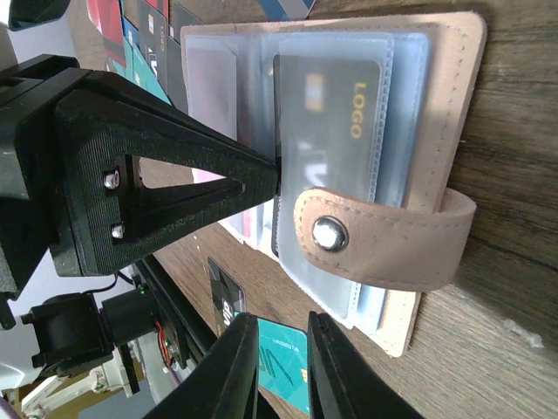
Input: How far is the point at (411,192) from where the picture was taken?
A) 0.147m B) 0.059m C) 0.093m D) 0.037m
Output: C
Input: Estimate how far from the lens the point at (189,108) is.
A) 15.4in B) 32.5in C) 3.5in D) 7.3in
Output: D
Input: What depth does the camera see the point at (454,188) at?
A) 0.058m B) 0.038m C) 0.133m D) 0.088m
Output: D
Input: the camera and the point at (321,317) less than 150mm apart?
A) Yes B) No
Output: A
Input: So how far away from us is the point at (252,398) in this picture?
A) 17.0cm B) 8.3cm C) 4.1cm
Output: B
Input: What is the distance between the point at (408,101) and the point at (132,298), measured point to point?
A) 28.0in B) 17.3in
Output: B
